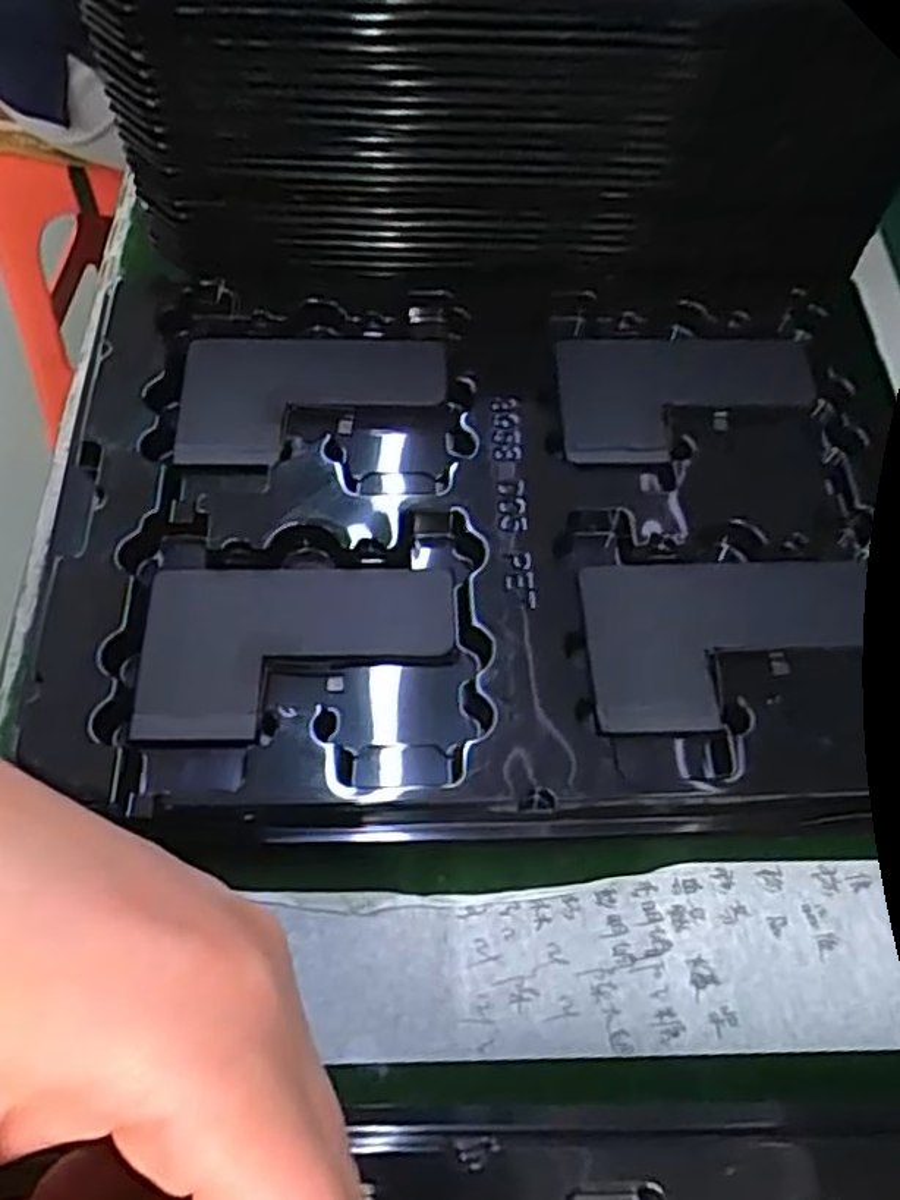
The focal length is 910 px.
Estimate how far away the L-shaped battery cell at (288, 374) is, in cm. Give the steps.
Endpoints: (179, 402), (441, 402)
Physical size ~ 9.5 cm
Size in pixels = 441 - 179 = 262 px
Depth = focal length * physical size / size in pixels = 910 * 9.5 / 262 = 33.0 cm
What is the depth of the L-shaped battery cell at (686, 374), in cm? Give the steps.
Endpoints: (559, 401), (813, 401)
Physical size ~ 9.4 cm
Size in pixels = 813 - 559 = 254 px
Depth = focal length * physical size / size in pixels = 910 * 9.4 / 254 = 33.7 cm
